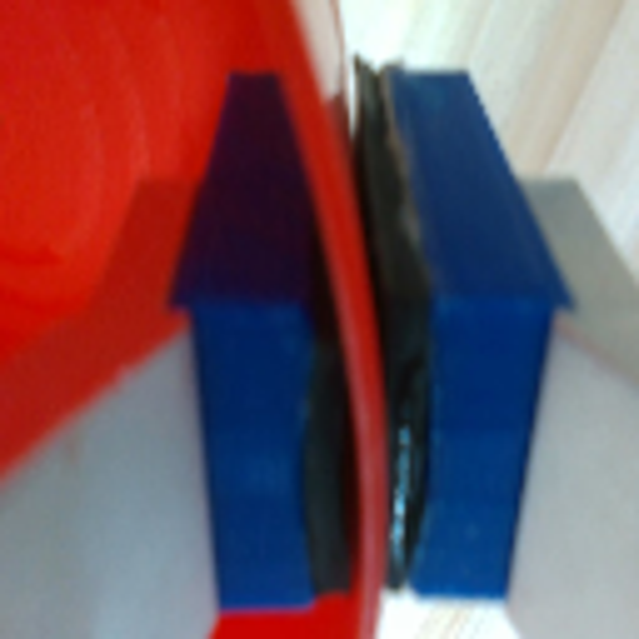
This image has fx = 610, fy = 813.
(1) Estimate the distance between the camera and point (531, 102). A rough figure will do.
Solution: 31 cm.
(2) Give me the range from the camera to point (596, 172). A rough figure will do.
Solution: 33 cm.
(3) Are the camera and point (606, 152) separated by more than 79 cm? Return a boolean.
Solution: False
